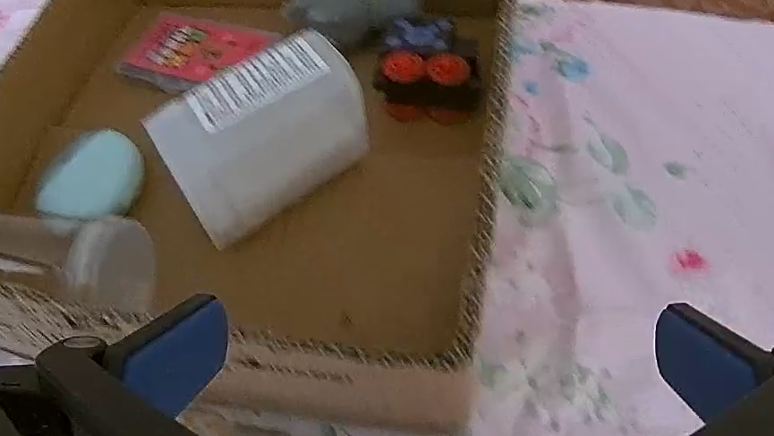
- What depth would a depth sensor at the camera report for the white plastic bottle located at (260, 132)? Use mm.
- 246 mm
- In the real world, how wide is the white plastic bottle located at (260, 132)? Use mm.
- 82 mm
